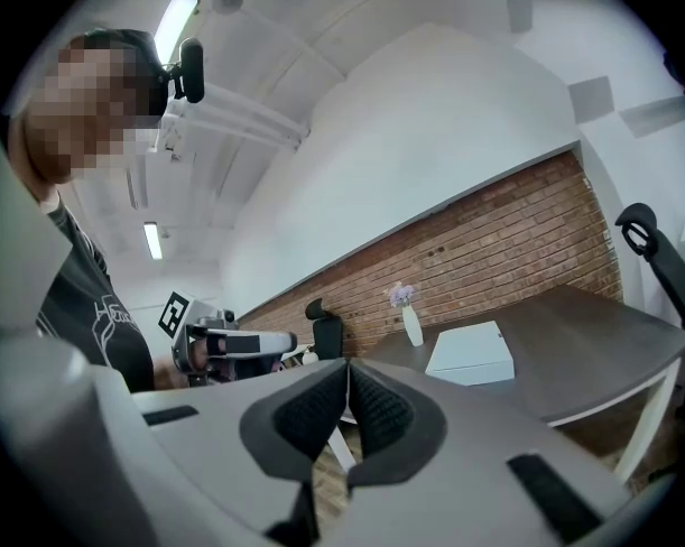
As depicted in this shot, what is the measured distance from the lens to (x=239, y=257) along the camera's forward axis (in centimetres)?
291.9

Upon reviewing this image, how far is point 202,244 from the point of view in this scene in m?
3.288

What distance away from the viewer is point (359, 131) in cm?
114.2

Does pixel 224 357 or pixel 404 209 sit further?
pixel 404 209

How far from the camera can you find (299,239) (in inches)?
65.66

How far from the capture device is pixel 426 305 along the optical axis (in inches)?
41.53

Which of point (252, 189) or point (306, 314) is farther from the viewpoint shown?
point (252, 189)

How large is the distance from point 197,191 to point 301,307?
2.453 meters

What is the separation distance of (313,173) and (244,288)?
232.9cm

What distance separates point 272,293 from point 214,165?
1972mm

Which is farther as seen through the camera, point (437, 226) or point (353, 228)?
point (353, 228)

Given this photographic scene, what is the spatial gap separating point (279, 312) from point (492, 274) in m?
2.396

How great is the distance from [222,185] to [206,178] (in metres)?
0.270

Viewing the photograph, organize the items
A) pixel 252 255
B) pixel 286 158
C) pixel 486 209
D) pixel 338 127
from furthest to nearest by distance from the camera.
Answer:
pixel 252 255
pixel 286 158
pixel 338 127
pixel 486 209

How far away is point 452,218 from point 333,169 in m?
1.034

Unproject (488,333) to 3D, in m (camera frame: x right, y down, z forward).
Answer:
(0.520, 0.214, 0.470)

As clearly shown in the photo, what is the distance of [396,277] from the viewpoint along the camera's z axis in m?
1.193

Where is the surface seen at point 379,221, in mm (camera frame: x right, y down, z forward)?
(249, -353, 1098)

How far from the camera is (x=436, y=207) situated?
35.21 inches

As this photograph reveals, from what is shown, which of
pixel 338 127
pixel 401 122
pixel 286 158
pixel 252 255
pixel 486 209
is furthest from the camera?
pixel 252 255

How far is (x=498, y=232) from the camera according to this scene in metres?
0.748

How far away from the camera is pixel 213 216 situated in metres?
2.680

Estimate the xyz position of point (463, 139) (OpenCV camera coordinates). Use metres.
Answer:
(0.696, -0.780, 0.695)
